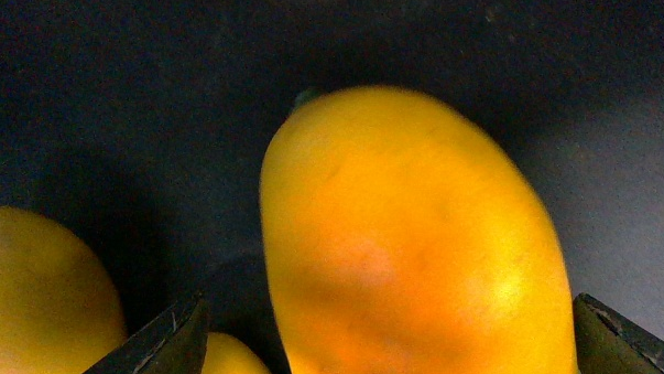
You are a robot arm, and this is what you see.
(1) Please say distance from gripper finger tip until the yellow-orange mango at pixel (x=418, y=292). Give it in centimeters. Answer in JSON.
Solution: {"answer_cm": 2.8}
